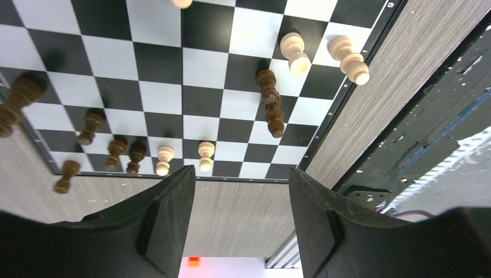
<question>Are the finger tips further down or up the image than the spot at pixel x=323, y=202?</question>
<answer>up</answer>
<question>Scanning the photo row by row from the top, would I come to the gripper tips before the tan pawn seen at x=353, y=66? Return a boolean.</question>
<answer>false</answer>
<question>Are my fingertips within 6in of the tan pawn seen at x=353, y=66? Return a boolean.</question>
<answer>true</answer>
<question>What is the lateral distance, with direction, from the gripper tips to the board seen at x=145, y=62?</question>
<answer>left by 2.7in</answer>
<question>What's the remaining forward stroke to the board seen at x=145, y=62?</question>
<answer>roughly 3.0in</answer>
